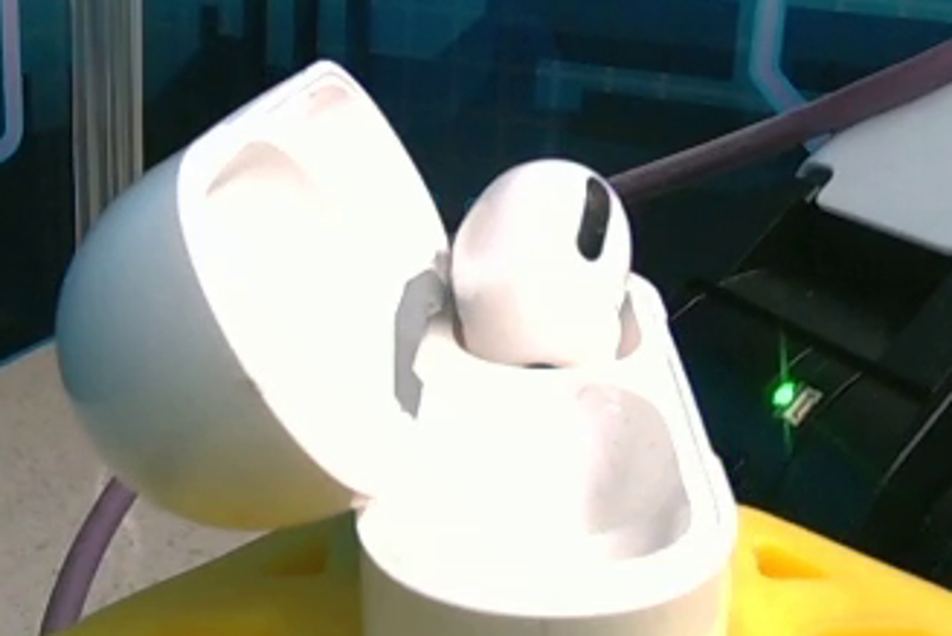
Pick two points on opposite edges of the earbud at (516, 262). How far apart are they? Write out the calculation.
True size ≈ 1.3 cm
Edges: (451, 262), (628, 262)
Apparent size = 628 − 451 = 177 px
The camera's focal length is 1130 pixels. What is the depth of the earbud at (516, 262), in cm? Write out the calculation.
Distance from the camera = focal length × true size ÷ apparent size = 1130 × 1.3 ÷ 177 = 8.3 cm
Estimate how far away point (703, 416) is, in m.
0.192
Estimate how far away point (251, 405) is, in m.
0.057
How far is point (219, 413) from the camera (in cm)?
5.9
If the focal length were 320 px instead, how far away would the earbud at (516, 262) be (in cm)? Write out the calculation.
Distance from the camera = focal length × true size ÷ apparent size = 320 × 1.3 ÷ 177 = 2.4 cm
